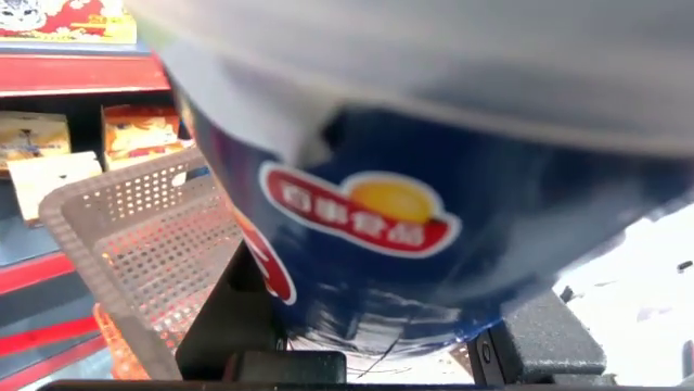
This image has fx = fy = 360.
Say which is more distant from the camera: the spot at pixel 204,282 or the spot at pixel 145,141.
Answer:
the spot at pixel 145,141
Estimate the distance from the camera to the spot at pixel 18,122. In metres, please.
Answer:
0.583 m
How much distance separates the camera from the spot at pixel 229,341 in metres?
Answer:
0.075 m
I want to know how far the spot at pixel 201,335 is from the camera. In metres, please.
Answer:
0.076 m
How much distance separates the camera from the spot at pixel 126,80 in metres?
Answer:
0.442 m
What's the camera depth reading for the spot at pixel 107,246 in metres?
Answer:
0.416 m
